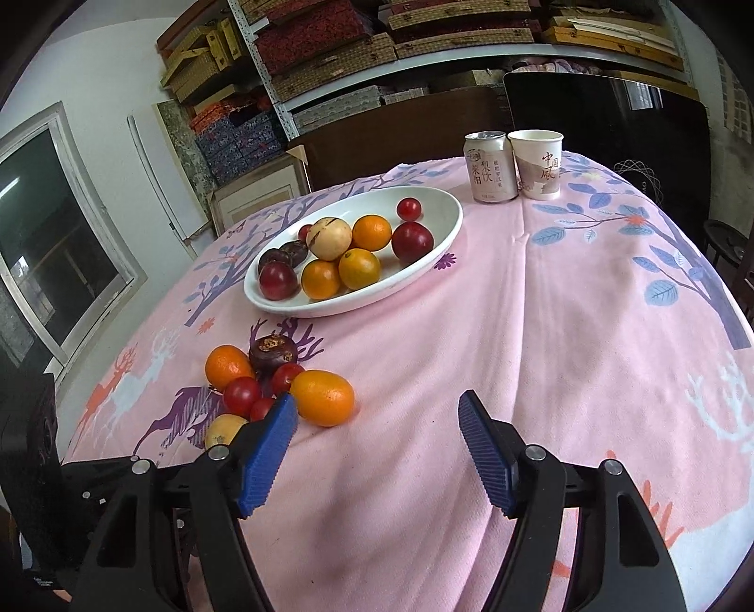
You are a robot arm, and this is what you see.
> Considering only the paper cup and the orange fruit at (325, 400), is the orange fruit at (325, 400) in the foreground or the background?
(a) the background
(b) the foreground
(b)
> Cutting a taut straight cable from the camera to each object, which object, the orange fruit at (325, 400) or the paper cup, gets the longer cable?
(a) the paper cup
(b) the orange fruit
(a)
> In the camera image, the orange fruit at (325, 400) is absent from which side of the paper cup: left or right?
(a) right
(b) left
(a)
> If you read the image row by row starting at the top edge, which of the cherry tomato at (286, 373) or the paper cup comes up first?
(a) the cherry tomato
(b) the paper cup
(b)
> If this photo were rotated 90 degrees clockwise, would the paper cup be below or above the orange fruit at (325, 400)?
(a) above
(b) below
(b)
